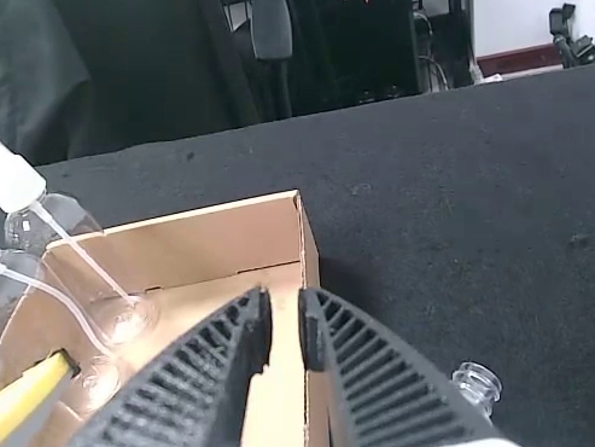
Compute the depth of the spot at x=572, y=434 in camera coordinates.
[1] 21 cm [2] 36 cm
[1]
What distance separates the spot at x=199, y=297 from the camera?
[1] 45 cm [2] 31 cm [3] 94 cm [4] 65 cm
[2]
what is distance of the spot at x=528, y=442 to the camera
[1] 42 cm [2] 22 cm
[2]
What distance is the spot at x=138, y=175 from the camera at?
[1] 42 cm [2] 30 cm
[1]
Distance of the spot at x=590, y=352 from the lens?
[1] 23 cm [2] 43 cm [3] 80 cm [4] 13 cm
[1]
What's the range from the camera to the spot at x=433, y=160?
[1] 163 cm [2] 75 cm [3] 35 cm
[3]
